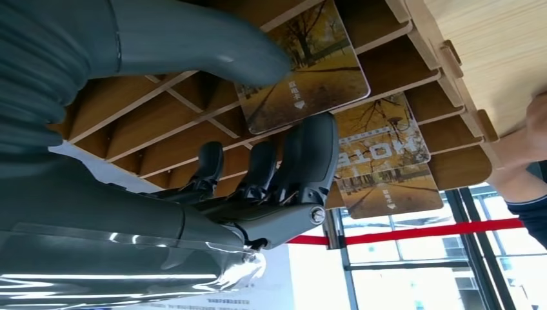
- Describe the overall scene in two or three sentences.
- A dark robotic hand reaches toward a wooden rack with many slots, where a few cards with a yellow autumn scene are visible. Large windows and a red strip are in the background. Part of a person's arm shows at the right edge.
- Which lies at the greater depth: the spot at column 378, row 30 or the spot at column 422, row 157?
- the spot at column 422, row 157
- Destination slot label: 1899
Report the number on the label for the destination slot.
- The destination slot is labelled 1899.
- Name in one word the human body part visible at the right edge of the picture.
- Arm
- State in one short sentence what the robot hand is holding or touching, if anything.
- The robot hand appears to be gripping a printed card between its thumb and fingers.
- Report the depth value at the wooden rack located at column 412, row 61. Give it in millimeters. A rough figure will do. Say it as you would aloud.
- one hundred eighteen millimetres
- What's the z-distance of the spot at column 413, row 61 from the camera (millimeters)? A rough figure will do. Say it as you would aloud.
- one hundred eighteen millimetres
